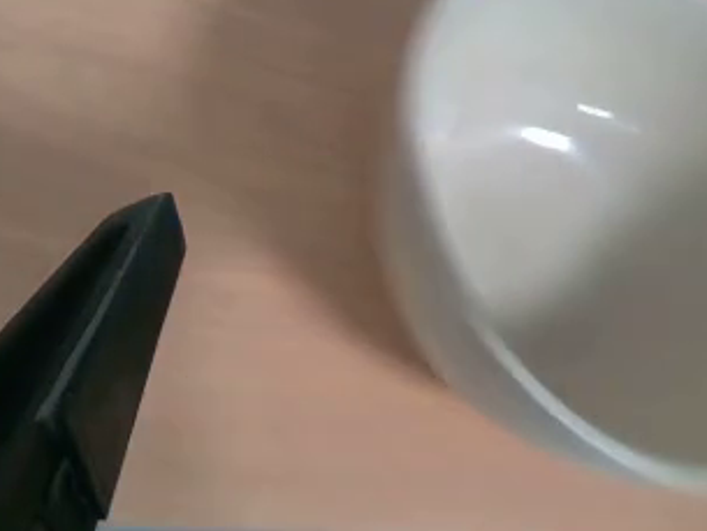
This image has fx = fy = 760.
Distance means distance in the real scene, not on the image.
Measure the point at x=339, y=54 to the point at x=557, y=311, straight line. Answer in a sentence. Taking depth into account, the point at x=339, y=54 and the point at x=557, y=311 are 101 mm apart.
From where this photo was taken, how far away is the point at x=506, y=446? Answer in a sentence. From the lens, the point at x=506, y=446 is about 201 mm away.
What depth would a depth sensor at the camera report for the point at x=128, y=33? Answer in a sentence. Looking through the camera, the point at x=128, y=33 is about 204 mm away.
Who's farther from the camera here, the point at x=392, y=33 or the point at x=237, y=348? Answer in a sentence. Looking at the point at x=392, y=33 and the point at x=237, y=348, the one further back is the point at x=392, y=33.
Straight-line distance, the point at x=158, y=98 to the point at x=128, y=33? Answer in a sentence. As the crow flies, the point at x=158, y=98 to the point at x=128, y=33 is 21 mm.
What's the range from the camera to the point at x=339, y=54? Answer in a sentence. The point at x=339, y=54 appears at a camera distance of 230 mm.
